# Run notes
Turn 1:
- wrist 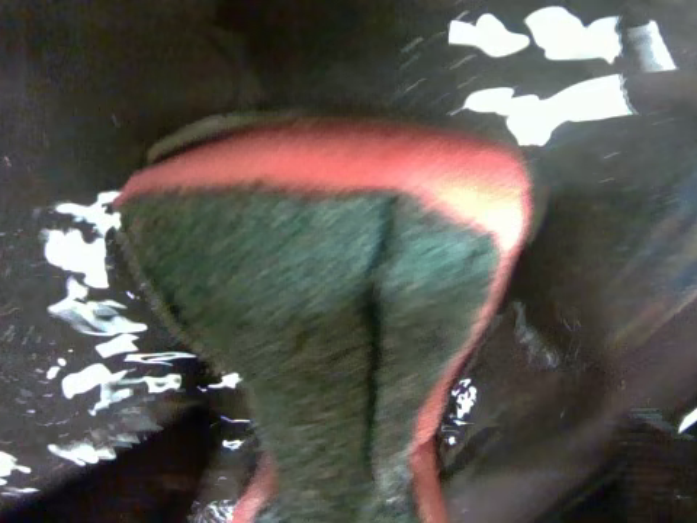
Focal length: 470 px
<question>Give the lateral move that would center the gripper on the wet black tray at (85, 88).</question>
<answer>Left by 4.5 cm.</answer>
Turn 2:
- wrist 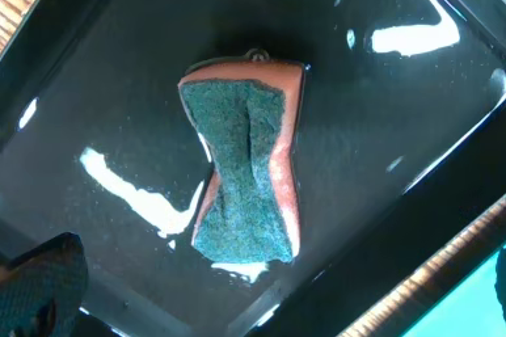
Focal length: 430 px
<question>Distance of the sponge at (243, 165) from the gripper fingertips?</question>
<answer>Approximately 8.7 cm.</answer>
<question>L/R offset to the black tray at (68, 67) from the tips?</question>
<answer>Left by 10.4 cm.</answer>
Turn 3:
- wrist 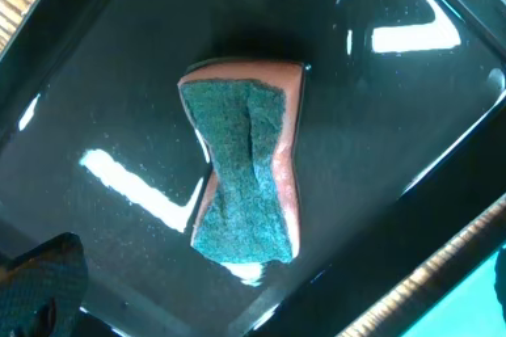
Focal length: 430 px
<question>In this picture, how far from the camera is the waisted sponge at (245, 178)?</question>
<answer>Approximately 18.2 cm.</answer>
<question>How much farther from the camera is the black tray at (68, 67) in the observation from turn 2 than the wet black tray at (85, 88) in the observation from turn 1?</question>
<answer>13.4 cm.</answer>
